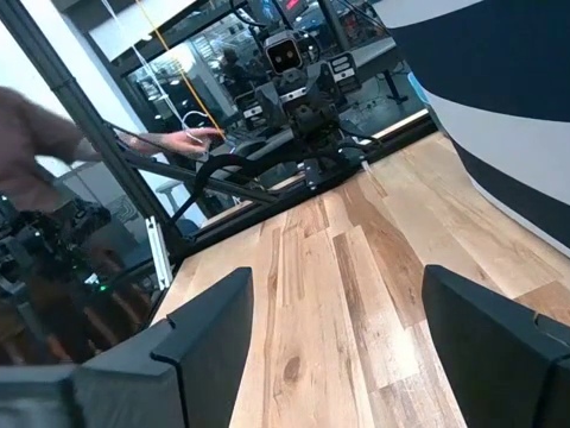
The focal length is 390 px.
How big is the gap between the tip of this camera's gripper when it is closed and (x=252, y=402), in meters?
0.281

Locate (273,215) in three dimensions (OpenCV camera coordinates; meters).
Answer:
(-0.020, 0.004, 0.750)

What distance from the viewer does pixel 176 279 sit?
0.710 m

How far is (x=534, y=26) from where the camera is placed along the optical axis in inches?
6.86

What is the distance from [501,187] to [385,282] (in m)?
0.144

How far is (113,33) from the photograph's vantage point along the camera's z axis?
3.357m

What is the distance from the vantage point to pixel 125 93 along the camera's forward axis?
3.470 meters

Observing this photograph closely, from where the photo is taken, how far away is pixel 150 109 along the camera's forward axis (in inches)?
141.28

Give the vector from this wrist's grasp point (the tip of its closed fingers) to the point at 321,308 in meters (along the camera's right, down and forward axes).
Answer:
(0.023, 0.082, 0.304)

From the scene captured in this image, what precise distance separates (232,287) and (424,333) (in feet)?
0.860

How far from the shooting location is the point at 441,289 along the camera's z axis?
0.299 feet

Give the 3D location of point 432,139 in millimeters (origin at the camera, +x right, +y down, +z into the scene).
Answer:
(262, -131, 670)

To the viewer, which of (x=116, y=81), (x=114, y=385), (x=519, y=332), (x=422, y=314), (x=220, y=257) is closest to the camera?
(x=114, y=385)

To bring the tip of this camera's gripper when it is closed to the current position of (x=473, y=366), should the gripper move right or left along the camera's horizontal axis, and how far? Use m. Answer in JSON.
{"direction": "right", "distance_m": 0.023}

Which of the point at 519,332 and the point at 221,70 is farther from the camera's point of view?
the point at 221,70

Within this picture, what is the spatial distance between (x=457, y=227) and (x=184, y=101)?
354.7 cm

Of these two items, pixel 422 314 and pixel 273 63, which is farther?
pixel 273 63

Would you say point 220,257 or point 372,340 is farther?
point 220,257

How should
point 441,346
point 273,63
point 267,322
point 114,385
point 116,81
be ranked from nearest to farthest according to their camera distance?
point 114,385 < point 441,346 < point 267,322 < point 273,63 < point 116,81

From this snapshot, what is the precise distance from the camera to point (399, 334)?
12.65 inches

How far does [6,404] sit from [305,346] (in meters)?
0.354

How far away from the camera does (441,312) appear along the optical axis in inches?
3.63

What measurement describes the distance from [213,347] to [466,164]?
39.3 centimetres

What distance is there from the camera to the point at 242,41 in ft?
11.571

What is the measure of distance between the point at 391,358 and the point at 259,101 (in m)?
0.394

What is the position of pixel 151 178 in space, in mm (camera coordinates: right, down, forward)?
(-253, -67, 752)

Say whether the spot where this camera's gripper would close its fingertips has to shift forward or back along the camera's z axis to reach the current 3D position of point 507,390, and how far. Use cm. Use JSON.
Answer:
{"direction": "back", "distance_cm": 4.1}
